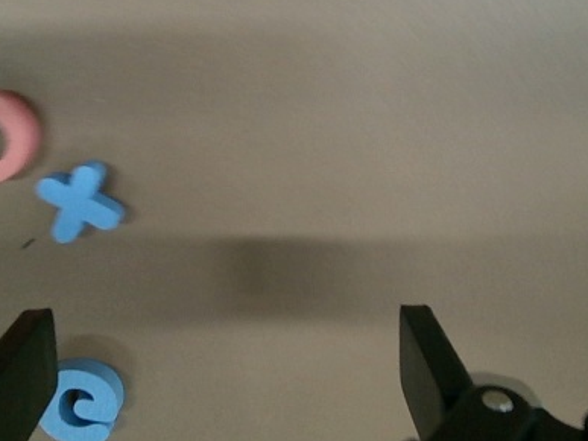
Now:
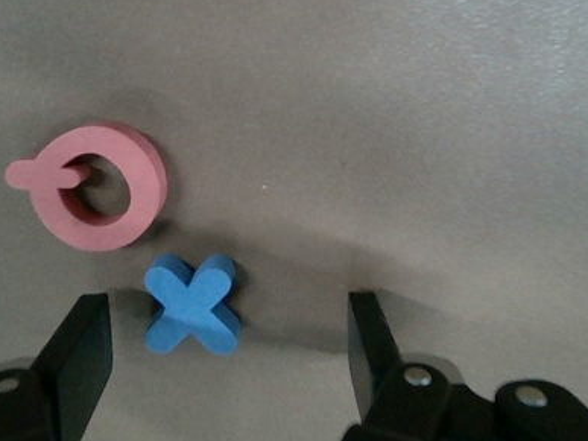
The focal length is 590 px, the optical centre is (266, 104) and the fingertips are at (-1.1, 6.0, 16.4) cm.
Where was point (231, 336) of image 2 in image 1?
[113, 213]
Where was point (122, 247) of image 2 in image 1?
[13, 173]
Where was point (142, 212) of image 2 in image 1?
[24, 145]
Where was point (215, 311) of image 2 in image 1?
[95, 198]
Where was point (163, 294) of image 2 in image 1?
[54, 198]
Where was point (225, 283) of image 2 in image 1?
[97, 178]
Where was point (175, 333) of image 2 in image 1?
[73, 224]
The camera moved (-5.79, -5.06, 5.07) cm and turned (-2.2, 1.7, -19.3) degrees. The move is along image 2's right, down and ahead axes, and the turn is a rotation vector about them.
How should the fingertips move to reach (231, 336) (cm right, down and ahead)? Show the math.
Same point in image 1: (113, 213)
Lens distortion: small
With the camera's turn undone = (113, 213) rotated by (2.2, -1.7, 19.3) degrees = (71, 131)
Shift in y = 131 - 336 = -205 px
Pixels from centre = 131 - 104 = 27 px
Depth = (focal length · move down - pixels from centre · move ahead) / shift = (590 · (-5.06) - 27 · 5.07) / (-205) = (-2985.4 - 136.89) / (-205) = -3122.29 / (-205) = 15.2 cm
Right of the camera = (x - centre x) · depth / focal length = (231 - 266) · 15.2 / 590 = -0.9 cm
Down from the camera = (y - centre y) · depth / focal length = (336 - 104) · 15.2 / 590 = 6.0 cm
From the fingertips = (right, down, depth) - fingertips = (-0.9, 6.0, 15.2) - (-1.1, 6.0, 16.4) = (0.2, 0.0, -1.2) cm
Is that point where the fingertips would close? yes
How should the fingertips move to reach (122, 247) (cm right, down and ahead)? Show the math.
Same point in image 1: (13, 173)
Lens distortion: small
With the camera's turn undone = (13, 173) rotated by (2.2, -1.7, 19.3) degrees = (-12, 60)
Shift in y = 60 - 247 = -187 px
Pixels from centre = 60 - 104 = -44 px
Depth = (focal length · move down - pixels from centre · move ahead) / shift = (590 · (-5.06) - (-44) · 5.07) / (-187) = (-2985.4 - (-223.08)) / (-187) = -2762.32 / (-187) = 14.8 cm
Right of the camera = (x - centre x) · depth / focal length = (122 - 266) · 14.8 / 590 = -3.6 cm
Down from the camera = (y - centre y) · depth / focal length = (247 - 104) · 14.8 / 590 = 3.6 cm
From the fingertips = (right, down, depth) - fingertips = (-3.6, 3.6, 14.8) - (-1.1, 6.0, 16.4) = (-2.5, -2.4, -1.6) cm
Is that point where the fingertips would close? no
